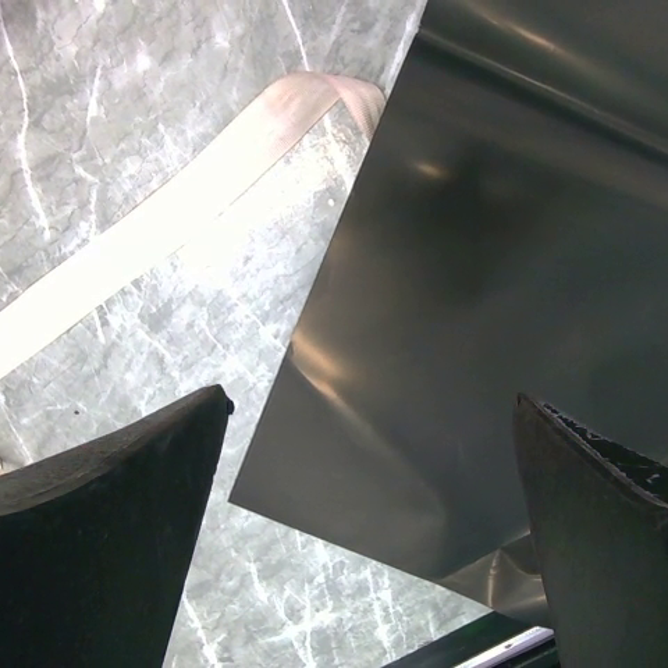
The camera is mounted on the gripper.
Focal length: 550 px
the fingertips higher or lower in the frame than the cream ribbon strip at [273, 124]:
lower
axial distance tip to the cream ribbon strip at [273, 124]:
0.15 m
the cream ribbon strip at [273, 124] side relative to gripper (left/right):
left
